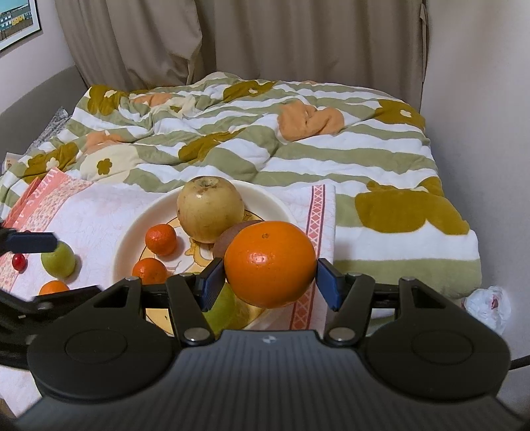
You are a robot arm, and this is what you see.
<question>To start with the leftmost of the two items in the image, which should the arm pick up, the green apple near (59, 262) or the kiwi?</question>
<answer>the green apple</answer>
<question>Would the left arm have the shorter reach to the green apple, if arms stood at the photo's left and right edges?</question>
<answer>yes</answer>
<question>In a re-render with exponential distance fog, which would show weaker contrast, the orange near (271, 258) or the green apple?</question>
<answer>the green apple</answer>
